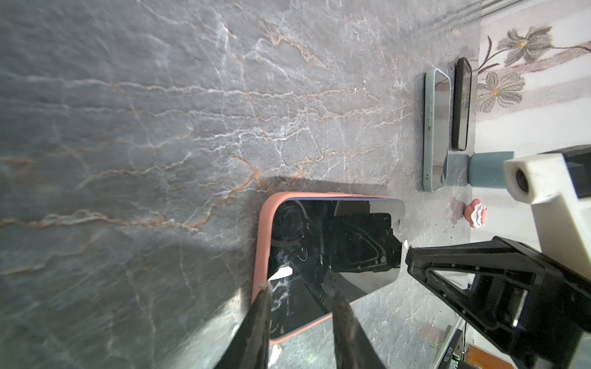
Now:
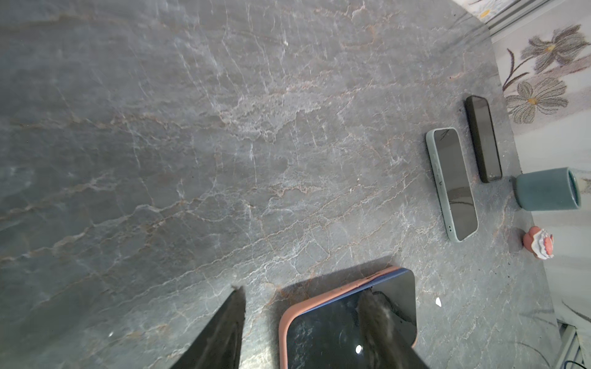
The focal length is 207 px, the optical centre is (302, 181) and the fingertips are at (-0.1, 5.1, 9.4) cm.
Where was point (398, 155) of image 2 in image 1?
[402, 79]
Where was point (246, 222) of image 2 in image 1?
[218, 52]
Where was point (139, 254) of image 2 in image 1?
out of view
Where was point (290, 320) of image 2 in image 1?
[279, 201]
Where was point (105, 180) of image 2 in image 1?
out of view
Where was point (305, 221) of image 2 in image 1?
[301, 98]
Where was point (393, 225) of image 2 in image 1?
[386, 152]
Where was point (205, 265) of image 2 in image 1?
[134, 86]
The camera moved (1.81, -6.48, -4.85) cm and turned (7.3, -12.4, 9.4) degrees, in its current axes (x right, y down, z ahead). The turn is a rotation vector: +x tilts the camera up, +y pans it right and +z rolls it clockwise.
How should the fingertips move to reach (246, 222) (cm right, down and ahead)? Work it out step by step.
Match in image 1: (218, 52)
Lens distortion: small
Corrected for the turn = (218, 52) rotated by (-7.3, 12.4, -9.4) degrees = (255, 103)
Shift in y = 103 − 222 = -119 px
Pixels from centre = 103 − 181 = -78 px
Depth = (focal length × move down − pixels from centre × move ahead) ÷ shift = (207 × (-6.48) − (-78) × (-4.85)) ÷ (-119) = (-1341.36 − 378.3) ÷ (-119) = -1719.66 ÷ (-119) = 14.5 cm
Right of the camera ≈ -4.0 cm
Down from the camera ≈ 2.7 cm
From the fingertips = (right, down, depth) − fingertips = (-4.0, 2.7, 14.5) − (-0.1, 5.1, 9.4) = (-3.9, -2.4, 5.1) cm
Would closing now pinch that exact spot? no
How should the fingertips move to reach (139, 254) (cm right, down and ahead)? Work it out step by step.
Match in image 1: out of view, so can't triangulate
Estimated depth ≈ 12.1 cm
Right of the camera ≈ -9.6 cm
Down from the camera ≈ 4.0 cm
From the fingertips = (right, down, depth) − fingertips = (-9.6, 4.0, 12.1) − (-0.1, 5.1, 9.4) = (-9.5, -1.1, 2.7) cm
Would closing now pinch that exact spot? no
